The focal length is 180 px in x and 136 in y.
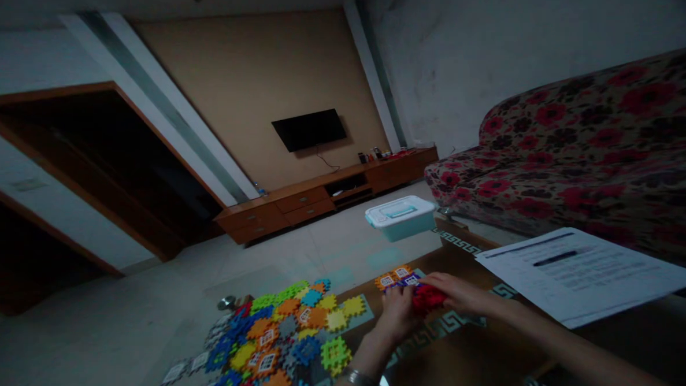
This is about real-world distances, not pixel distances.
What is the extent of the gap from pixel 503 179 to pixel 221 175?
2.41m

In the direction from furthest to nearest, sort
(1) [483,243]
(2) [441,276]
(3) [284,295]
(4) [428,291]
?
(1) [483,243], (3) [284,295], (4) [428,291], (2) [441,276]

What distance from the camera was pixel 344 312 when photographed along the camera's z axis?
0.47 m

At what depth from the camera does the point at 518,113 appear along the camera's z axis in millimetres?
1111

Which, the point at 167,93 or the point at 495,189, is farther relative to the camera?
the point at 167,93

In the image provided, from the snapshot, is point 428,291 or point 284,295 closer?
point 428,291

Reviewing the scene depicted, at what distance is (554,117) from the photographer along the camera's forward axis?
0.97 metres

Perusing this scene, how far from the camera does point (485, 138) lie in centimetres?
136.0

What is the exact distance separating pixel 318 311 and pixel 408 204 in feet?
1.74

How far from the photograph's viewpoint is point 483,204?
39.80 inches

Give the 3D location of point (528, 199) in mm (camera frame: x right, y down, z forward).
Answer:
(867, 39, 787)

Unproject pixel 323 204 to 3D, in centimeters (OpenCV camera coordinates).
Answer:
(-20.4, 15.9, 203.7)

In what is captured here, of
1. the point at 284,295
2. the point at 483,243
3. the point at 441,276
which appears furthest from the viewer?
the point at 483,243

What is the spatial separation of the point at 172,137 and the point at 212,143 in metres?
0.30

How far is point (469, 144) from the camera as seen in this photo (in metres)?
1.92

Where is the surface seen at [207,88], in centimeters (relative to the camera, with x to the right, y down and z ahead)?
(-125.3, -129.6, 177.6)

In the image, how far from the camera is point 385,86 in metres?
2.12

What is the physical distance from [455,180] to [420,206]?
0.63 meters

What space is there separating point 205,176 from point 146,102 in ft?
2.87

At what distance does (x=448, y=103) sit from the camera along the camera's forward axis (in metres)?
1.83

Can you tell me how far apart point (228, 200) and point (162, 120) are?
1071 mm

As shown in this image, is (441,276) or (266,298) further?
(266,298)

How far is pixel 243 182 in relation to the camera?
2.13m
